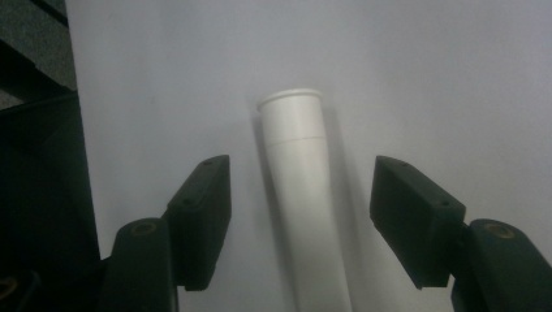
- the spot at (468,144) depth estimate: 122mm
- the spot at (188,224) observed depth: 65mm
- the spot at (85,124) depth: 133mm
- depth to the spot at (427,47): 129mm
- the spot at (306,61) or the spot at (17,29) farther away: the spot at (17,29)
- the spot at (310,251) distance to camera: 99mm
